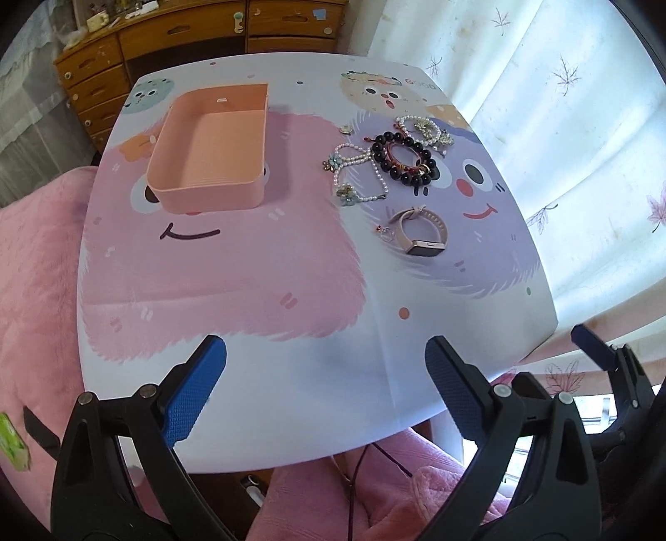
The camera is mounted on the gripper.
Prompt: How far does the point at (125, 139) lie from the point of view of this shot? Tell me briefly.
Response: Maybe 10.4 in.

Prompt: How far is the point at (207, 225) from the point at (125, 139)? Tell me briefly.
Response: Looks like 9.2 in.

Prompt: What is the depth separation between the point at (207, 225) and the point at (380, 205), the farther of the two? Tell me briefly.
Response: Around 1.8 in deeper.

